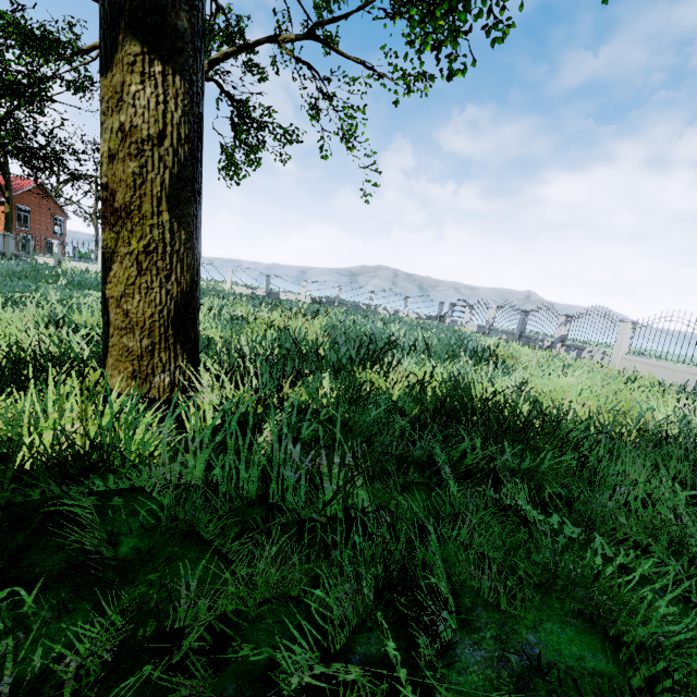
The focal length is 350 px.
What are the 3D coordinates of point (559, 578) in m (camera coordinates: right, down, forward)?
(1.30, 1.42, 2.14)

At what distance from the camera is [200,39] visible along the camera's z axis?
3.20 m

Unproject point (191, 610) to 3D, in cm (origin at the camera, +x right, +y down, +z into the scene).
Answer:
(-74, 124, 165)

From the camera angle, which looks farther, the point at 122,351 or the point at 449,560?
the point at 122,351

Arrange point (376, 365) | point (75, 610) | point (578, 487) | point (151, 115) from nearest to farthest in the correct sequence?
point (75, 610)
point (151, 115)
point (578, 487)
point (376, 365)

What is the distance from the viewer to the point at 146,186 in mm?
3139

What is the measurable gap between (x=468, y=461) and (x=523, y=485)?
21.6 inches

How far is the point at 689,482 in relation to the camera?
12.1ft

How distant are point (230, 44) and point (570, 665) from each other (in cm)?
4621

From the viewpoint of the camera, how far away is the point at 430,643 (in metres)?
1.65

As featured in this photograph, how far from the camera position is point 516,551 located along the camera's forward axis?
88.9 inches

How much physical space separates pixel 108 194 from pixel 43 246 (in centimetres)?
5570

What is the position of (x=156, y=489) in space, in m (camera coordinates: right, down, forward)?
(-1.39, 1.02, 2.51)

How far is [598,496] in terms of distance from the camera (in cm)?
324

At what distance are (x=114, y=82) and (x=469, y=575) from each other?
461 cm

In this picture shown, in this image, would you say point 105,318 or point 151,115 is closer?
point 151,115

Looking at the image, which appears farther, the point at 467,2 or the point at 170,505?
the point at 467,2

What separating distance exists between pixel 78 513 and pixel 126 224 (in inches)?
95.4

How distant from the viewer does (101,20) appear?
285cm

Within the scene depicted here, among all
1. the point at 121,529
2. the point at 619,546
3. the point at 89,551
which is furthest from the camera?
the point at 619,546

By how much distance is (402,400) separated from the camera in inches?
221

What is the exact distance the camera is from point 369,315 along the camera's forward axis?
23.8m

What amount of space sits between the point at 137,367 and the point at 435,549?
126 inches
